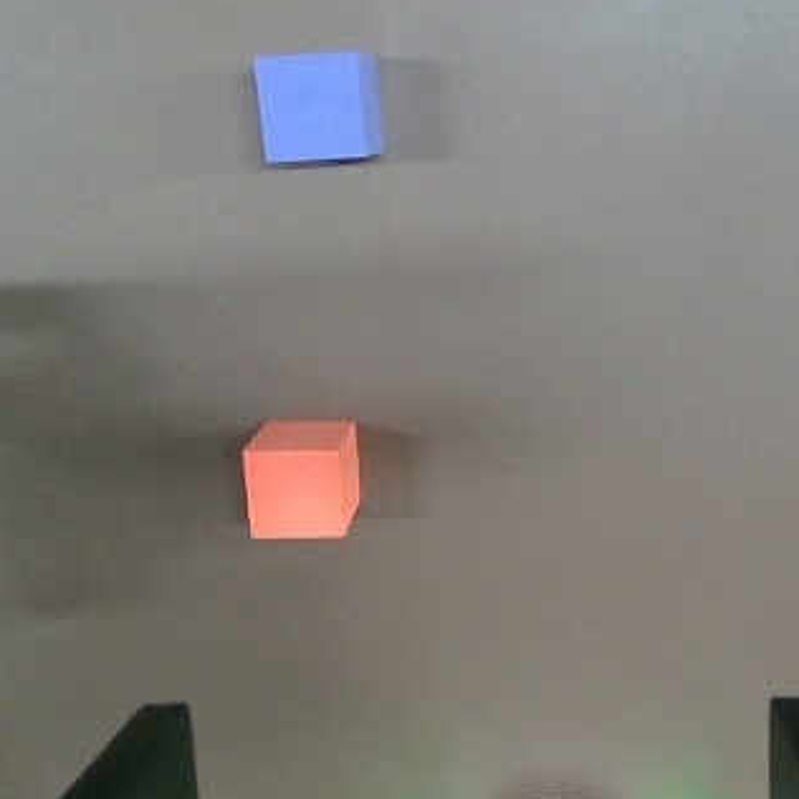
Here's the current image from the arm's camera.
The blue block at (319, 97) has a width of 7 cm.
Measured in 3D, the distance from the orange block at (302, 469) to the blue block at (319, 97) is 23 cm.
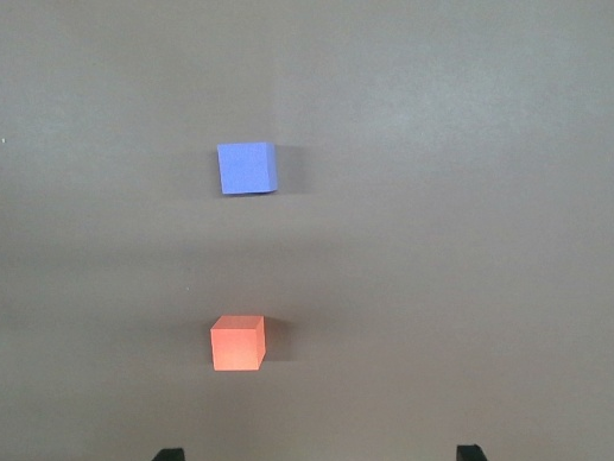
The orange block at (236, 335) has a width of 7 cm.
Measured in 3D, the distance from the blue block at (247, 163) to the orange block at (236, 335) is 23 cm.
